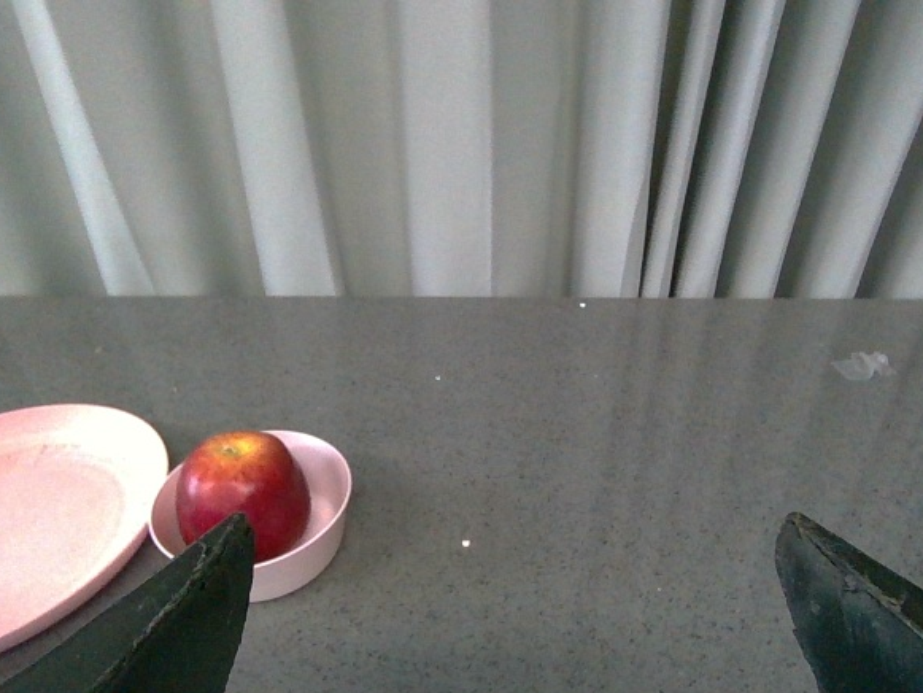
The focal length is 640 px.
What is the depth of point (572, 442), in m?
0.492
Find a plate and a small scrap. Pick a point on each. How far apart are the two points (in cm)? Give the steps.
Plate: at (43, 522), depth ≈ 41.6 cm
Small scrap: at (863, 364), depth ≈ 59.6 cm
Offset in the image plane ≈ 66.8 cm
Depth offset = 59.6 - 41.6 = 18.0 cm
Distance = √(offset in the image plane² + depth offset²) = √(66.8² + 18.0²) = 69.2 cm
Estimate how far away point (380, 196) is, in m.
0.676
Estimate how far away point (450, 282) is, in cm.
71.3
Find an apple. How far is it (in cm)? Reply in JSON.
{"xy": [243, 491], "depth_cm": 35.0}
